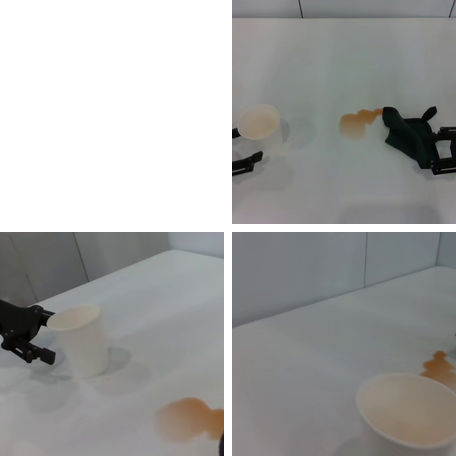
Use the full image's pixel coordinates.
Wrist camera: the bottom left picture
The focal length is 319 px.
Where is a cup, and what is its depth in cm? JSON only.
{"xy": [83, 340], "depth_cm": 40.2}
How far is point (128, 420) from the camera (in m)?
0.350
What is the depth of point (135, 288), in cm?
68.8
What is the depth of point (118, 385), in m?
0.409
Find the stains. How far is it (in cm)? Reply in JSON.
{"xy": [189, 418], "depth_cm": 33.0}
